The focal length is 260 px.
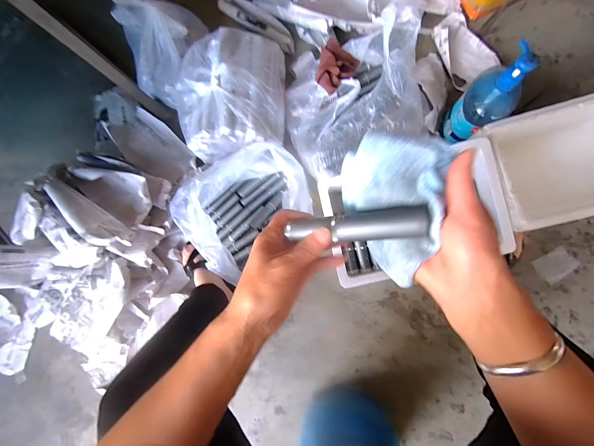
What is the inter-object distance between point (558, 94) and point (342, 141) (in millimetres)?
563

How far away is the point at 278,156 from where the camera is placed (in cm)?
64.8

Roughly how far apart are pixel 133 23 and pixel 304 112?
490 mm

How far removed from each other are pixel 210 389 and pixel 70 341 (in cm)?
68.8

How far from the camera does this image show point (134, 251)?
655 millimetres

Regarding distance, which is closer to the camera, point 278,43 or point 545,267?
point 545,267

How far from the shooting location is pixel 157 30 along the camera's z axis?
25.21 inches

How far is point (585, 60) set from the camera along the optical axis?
2.106 ft

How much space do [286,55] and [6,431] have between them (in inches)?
53.92

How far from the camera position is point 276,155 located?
64.8cm

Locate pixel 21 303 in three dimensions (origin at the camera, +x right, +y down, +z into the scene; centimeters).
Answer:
(-82.1, 23.8, 76.5)

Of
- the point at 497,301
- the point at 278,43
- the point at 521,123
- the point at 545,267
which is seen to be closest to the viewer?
the point at 497,301

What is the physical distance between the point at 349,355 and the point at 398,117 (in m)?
0.605

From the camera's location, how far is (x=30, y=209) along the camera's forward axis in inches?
25.70

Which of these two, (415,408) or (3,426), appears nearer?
(415,408)

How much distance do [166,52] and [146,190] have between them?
0.365 metres

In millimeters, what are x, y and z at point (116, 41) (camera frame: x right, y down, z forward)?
(-666, -672, 950)

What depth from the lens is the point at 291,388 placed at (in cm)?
68.0

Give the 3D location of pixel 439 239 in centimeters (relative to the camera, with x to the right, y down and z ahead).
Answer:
(11.9, 1.4, 21.5)

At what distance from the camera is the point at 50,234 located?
2.139 feet

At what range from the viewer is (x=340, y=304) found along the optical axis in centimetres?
67.2

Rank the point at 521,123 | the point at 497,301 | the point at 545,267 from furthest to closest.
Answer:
the point at 545,267 > the point at 521,123 > the point at 497,301
